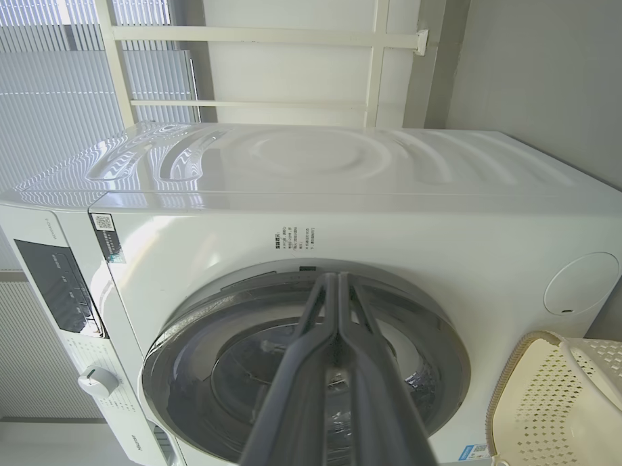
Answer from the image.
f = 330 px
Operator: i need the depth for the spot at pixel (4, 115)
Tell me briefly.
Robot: The spot at pixel (4, 115) is at a depth of 38.9 in.
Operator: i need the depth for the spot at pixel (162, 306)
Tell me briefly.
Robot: The spot at pixel (162, 306) is at a depth of 16.1 in.
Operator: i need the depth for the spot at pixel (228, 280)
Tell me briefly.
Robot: The spot at pixel (228, 280) is at a depth of 14.2 in.
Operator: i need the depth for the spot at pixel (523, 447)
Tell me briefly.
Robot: The spot at pixel (523, 447) is at a depth of 19.1 in.
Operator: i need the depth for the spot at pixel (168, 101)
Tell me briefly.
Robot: The spot at pixel (168, 101) is at a depth of 39.4 in.
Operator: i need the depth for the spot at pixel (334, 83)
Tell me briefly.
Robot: The spot at pixel (334, 83) is at a depth of 41.9 in.
